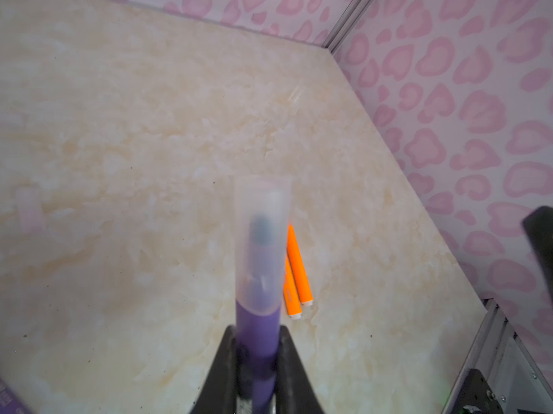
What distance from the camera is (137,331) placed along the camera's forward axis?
0.649 ft

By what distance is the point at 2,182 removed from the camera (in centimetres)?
18.4

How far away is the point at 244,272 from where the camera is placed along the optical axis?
0.234 feet

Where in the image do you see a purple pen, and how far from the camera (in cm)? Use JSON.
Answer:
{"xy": [256, 322], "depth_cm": 7.2}

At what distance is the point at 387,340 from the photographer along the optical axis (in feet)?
1.17

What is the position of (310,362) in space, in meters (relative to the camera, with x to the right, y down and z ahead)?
(0.038, 0.171, 0.277)

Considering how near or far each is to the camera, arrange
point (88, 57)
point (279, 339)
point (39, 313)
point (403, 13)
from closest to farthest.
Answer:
1. point (279, 339)
2. point (39, 313)
3. point (88, 57)
4. point (403, 13)

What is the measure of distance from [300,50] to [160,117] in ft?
1.42

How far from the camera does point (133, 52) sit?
314mm

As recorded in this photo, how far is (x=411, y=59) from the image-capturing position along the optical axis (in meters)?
0.59

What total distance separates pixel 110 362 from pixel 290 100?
0.46 m

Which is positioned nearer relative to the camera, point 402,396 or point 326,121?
point 402,396

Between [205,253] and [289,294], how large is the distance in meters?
0.11

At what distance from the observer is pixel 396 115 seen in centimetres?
63.7

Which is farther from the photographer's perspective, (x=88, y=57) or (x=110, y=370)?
(x=88, y=57)

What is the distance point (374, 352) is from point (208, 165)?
329 mm

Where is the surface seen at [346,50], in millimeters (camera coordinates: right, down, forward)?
(195, -421, 690)

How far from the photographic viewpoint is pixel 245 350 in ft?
0.25

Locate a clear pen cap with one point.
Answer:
(263, 247)
